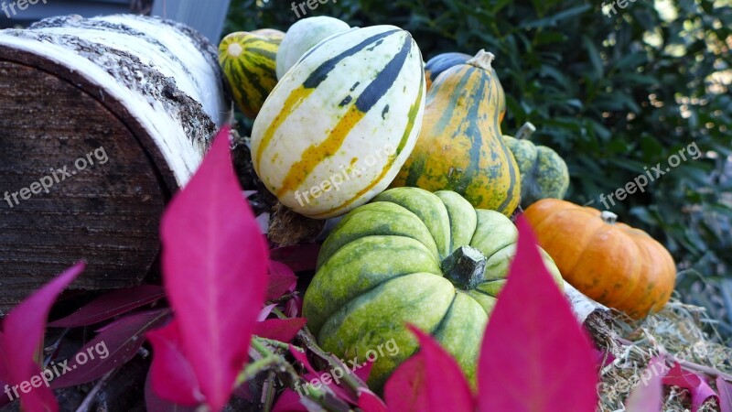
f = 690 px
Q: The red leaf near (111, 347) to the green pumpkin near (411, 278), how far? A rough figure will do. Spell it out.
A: four inches
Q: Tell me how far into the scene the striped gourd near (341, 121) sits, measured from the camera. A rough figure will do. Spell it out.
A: eleven inches
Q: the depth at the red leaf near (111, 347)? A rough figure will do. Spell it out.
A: nine inches
